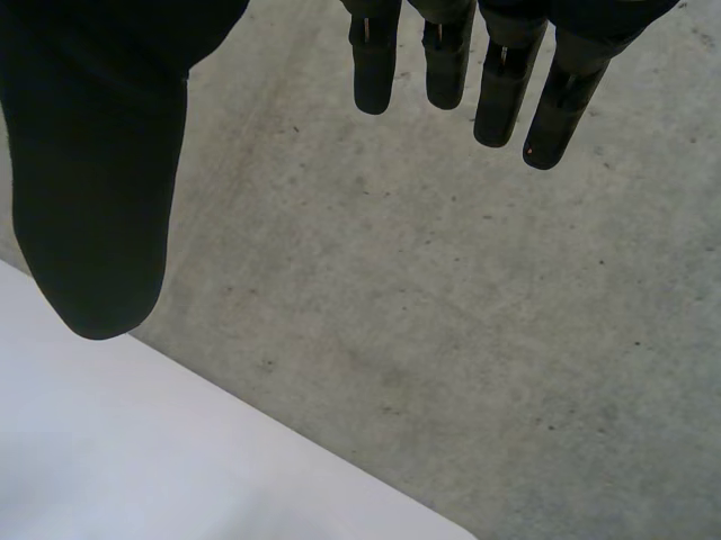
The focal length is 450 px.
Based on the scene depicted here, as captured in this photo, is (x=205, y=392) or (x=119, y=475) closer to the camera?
(x=119, y=475)

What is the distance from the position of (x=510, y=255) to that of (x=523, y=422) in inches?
10.22

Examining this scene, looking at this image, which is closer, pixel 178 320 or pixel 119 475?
pixel 119 475

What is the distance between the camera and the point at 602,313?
2.172 feet

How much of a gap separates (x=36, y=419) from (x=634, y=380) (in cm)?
80.4

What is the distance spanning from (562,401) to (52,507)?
664mm

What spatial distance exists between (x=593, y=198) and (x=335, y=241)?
1.282 ft

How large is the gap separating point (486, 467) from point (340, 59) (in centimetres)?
67.5

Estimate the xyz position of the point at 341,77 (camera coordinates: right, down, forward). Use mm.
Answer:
(-22, -291, 679)

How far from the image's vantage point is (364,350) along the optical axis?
70.2cm

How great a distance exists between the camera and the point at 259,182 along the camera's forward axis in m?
0.702

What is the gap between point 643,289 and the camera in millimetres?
654

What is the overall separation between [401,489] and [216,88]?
70.6 cm

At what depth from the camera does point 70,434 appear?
0.511 m

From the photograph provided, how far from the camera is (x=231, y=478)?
570 millimetres

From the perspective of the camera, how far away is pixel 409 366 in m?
0.697

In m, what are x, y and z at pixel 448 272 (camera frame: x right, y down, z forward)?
(0.141, 0.010, 0.681)

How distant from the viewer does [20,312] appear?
2.143ft

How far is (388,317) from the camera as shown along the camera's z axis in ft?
2.281

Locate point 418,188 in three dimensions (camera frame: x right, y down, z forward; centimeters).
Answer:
(9.4, -11.9, 67.8)
